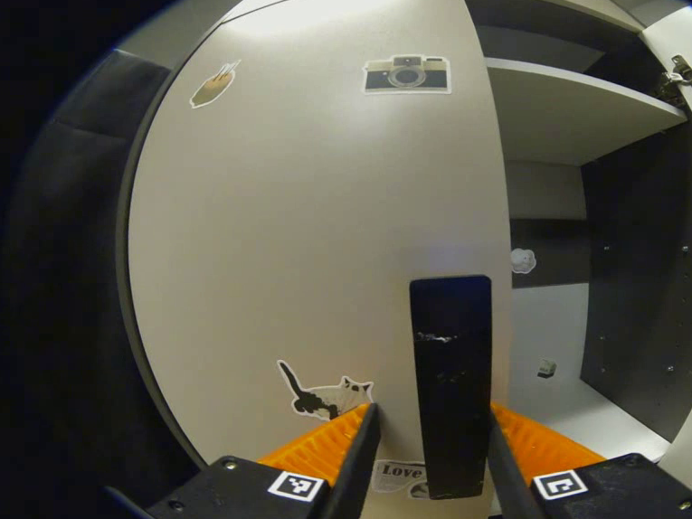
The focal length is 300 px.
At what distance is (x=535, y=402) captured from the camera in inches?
12.86

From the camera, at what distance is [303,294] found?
0.14m

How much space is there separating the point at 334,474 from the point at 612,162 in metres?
0.49

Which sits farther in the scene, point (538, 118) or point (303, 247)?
point (538, 118)

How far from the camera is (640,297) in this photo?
0.727 ft

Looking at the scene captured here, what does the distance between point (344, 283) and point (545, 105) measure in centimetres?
26.9

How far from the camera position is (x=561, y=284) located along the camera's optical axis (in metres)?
0.37

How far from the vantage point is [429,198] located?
0.418 feet

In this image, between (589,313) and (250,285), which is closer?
(250,285)

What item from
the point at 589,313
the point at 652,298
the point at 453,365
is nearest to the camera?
the point at 453,365

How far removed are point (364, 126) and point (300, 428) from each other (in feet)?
0.65

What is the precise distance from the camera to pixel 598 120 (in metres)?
0.19

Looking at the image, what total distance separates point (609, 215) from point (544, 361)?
300 mm

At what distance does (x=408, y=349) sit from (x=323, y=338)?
4.3cm

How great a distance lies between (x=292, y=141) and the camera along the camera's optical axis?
14.6 centimetres

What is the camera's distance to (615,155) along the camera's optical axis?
0.25m

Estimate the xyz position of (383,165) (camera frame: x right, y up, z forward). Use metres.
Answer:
(0.016, 0.051, 0.133)

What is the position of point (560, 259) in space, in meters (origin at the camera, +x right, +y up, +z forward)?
(0.337, 0.007, 0.368)

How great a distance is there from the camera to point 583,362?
0.35 meters

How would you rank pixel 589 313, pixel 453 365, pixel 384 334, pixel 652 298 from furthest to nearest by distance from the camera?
pixel 589 313, pixel 652 298, pixel 384 334, pixel 453 365

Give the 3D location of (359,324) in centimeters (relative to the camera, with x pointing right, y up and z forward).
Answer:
(0.6, -3.5, 13.7)

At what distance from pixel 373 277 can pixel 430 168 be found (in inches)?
2.54

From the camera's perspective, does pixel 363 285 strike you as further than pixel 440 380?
Yes
